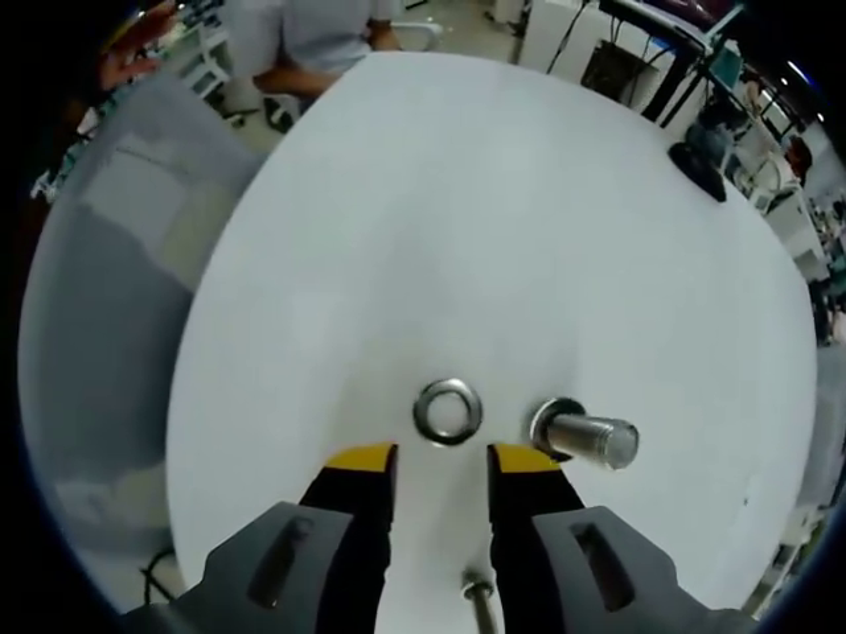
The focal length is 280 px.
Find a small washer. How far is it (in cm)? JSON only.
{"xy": [451, 386], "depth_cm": 14.3}
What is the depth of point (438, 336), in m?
0.15
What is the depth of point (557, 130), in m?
0.20
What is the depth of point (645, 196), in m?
0.18
